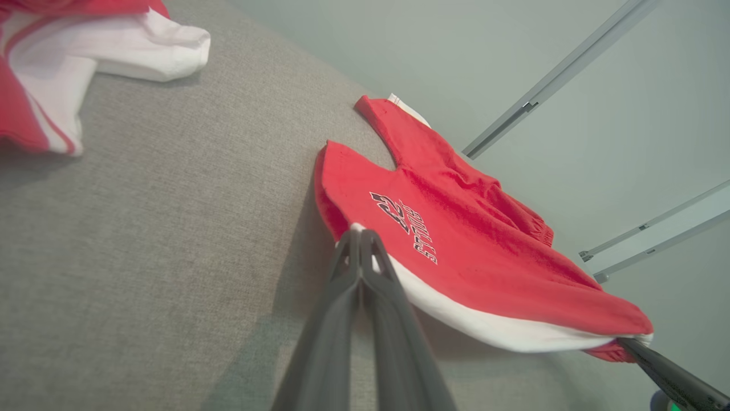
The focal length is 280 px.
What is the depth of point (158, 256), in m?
0.123
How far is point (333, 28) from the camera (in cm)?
59.4
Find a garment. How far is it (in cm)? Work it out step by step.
Pixel: (485, 275)
Opposite edges: (334, 142), (585, 349)
Apparent size = sqrt((585 - 334)^2 + (349 - 142)^2) = 325 px
Physical size ≈ 25.2 cm
Distance = focal length * physical size / apparent size = 280 * 25.2 / 325 = 21.7 cm
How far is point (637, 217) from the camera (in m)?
1.149
